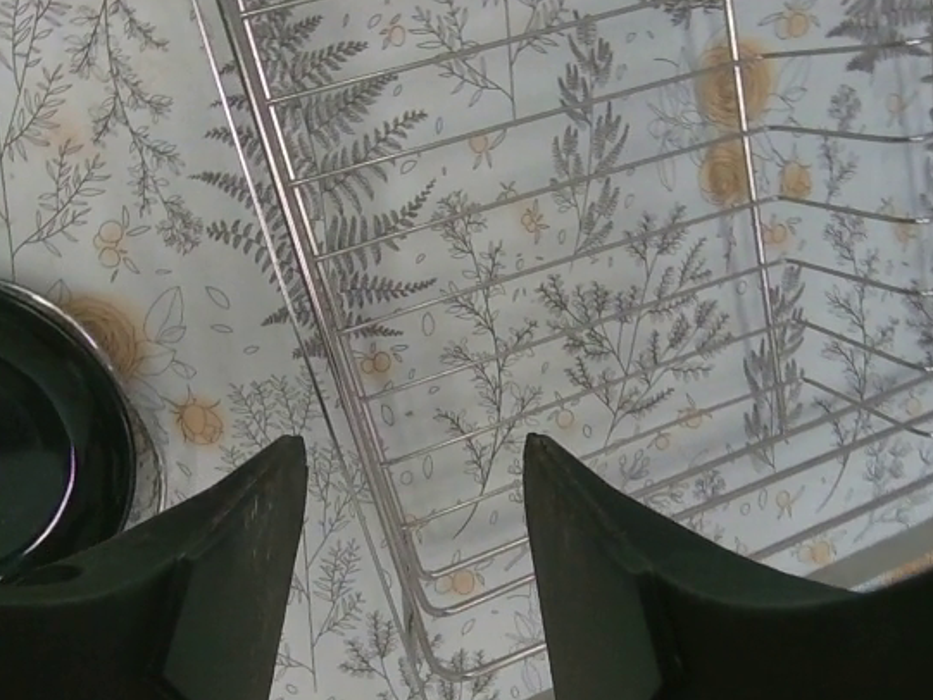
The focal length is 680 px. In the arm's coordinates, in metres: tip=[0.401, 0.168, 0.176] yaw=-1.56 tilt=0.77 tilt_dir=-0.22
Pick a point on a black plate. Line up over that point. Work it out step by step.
Black plate: at (2, 450)
Where the gripper would land: (339, 362)
Gap right in the image ≈ -0.134 m
Gap up in the image ≈ -0.031 m
Image right, in the arm's axes = (cos(yaw), sin(yaw)) = (cos(-1.56), sin(-1.56)) = (0.011, -1.000)
Image up, in the arm's axes = (-sin(yaw), cos(yaw)) = (1.000, 0.011)
Move = gap right * image right + gap up * image up = -0.134 * (0.011, -1.000) + (-0.031) * (1.000, 0.011) = (-0.032, 0.134) m
New position = tip + move = (0.401, 0.168) + (-0.032, 0.134) = (0.369, 0.302) m
Length of the move = sqrt((-0.032)^2 + 0.134^2) = 0.138 m
Lined up before the move (within 0.02 m)? 0.138 >= 0.02, so no
